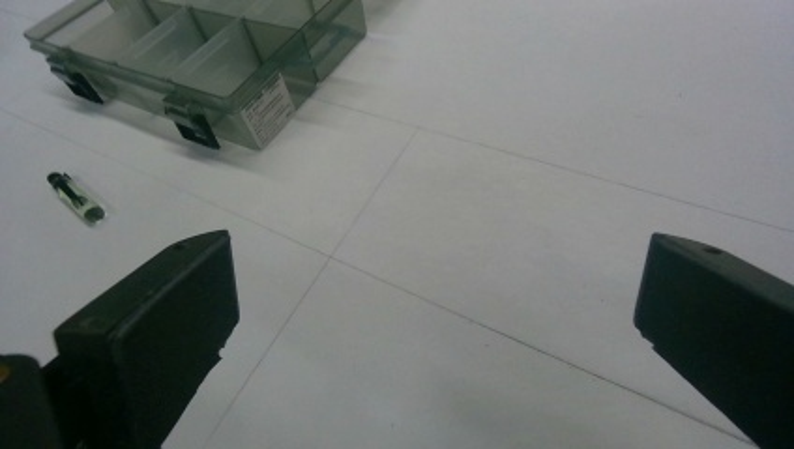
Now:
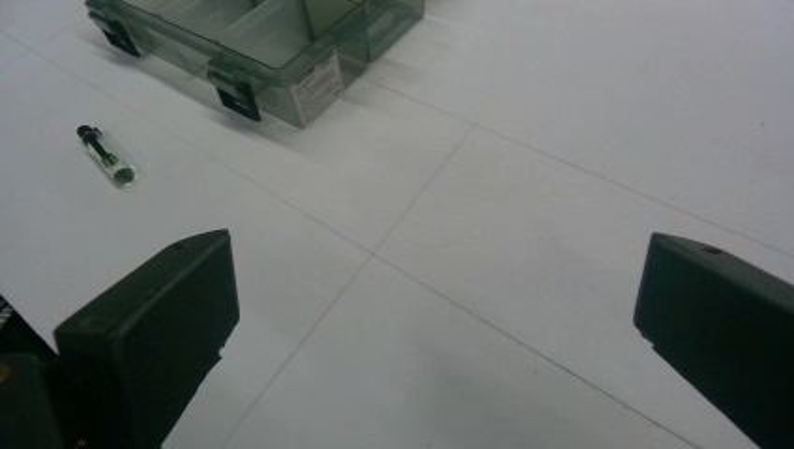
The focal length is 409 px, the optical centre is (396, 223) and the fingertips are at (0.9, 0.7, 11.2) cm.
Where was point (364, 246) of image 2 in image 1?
[322, 250]
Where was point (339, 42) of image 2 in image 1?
[284, 66]
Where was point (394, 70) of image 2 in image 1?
[341, 87]
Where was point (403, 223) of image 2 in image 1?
[358, 225]
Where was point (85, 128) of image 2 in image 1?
[55, 175]
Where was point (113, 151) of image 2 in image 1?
[82, 193]
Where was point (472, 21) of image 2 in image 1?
[411, 34]
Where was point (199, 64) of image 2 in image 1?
[157, 103]
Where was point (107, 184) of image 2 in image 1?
[79, 223]
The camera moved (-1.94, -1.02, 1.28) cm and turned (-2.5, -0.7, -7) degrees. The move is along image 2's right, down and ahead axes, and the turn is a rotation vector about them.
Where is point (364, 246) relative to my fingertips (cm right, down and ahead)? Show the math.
Same point in image 1: (322, 250)
Lens distortion: small
Without the rotation = (322, 250) rotated by (2.5, 0.7, 7) degrees = (326, 223)
Disparity in x = 326 - 364 = -38 px
Pixels from centre = 326 - 396 = -70 px
Depth = (focal length * move right - pixels from centre * move ahead) / disparity = (409 * (-1.94) - (-70) * 1.28) / (-38) = (-793.46 - (-89.6)) / (-38) = -703.86 / (-38) = 18.5 cm
Right of the camera = (x - centre x) * depth / focal length = (364 - 396) * 18.5 / 409 = -1.4 cm
Down from the camera = (y - centre y) * depth / focal length = (246 - 223) * 18.5 / 409 = 1.0 cm
Offset = (right, down, depth) - fingertips = (-1.4, 1.0, 18.5) - (0.9, 0.7, 11.2) = (-2.3, 0.3, 7.3) cm
Between the fingers? no
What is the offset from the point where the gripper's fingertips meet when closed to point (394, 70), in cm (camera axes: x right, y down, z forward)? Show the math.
Same point in image 1: (341, 87)
Lens distortion: small
Without the rotation = (341, 87) rotated by (2.5, 0.7, 7) degrees = (364, 62)
Disparity in x = 364 - 394 = -30 px
Pixels from centre = 364 - 396 = -32 px
Depth = (focal length * move right - pixels from centre * move ahead) / disparity = (409 * (-1.94) - (-32) * 1.28) / (-30) = (-793.46 - (-40.96)) / (-30) = -752.5 / (-30) = 25.1 cm
Right of the camera = (x - centre x) * depth / focal length = (394 - 396) * 25.1 / 409 = -0.1 cm
Down from the camera = (y - centre y) * depth / focal length = (70 - 223) * 25.1 / 409 = -9.4 cm
Offset = (right, down, depth) - fingertips = (-0.1, -9.4, 25.1) - (0.9, 0.7, 11.2) = (-1.0, -10.1, 13.9) cm
Between the fingers? no
